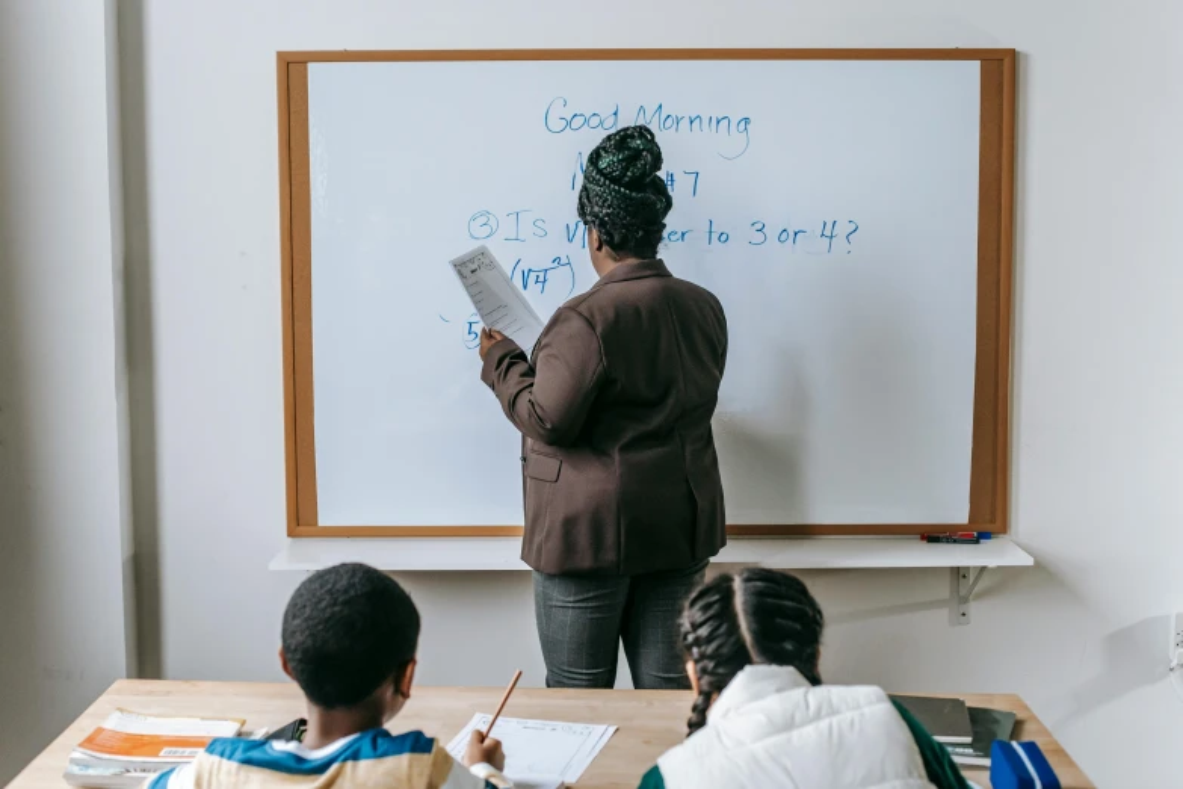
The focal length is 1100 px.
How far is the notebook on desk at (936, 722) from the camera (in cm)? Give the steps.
Edges: (889, 694), (971, 742)
Real size across the line of sight ≈ 13.2 cm
Size in the image = √((971 - 889)² + (742 - 694)²) = 95 px
Depth = focal length × real size / size in the image = 1100 × 13.2 / 95 = 152.8 cm
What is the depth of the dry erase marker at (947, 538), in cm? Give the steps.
Edges: (920, 538), (980, 538)
Real size across the line of sight ≈ 13.8 cm
Size in the image = 980 - 920 = 60 px
Depth = focal length × real size / size in the image = 1100 × 13.8 / 60 = 253.0 cm
